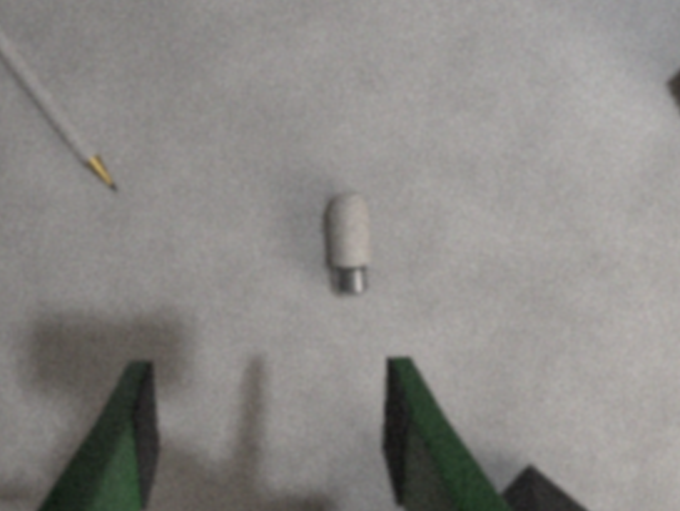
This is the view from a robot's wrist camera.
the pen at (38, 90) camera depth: 374 mm
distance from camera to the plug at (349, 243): 354 mm
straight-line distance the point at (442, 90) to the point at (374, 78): 31 mm
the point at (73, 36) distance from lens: 377 mm
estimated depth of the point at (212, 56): 368 mm
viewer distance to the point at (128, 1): 370 mm
